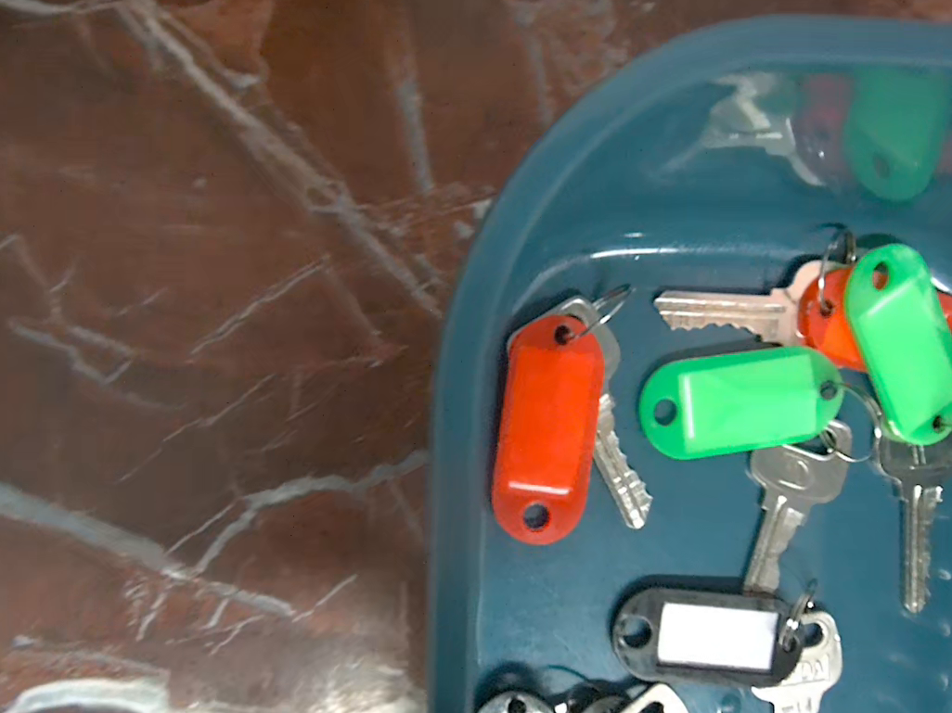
From one end to the other, the green-tagged key at column 740, row 400 is roughly 5.0 cm.
Edge to edge, the red-tagged key at column 555, row 381 spans 2.2 cm.
Looking through the camera, the white label at column 703, row 636 is about 15.0 cm away.
The camera's distance to the red-tagged key at column 555, row 381 comes out to 13.8 cm.
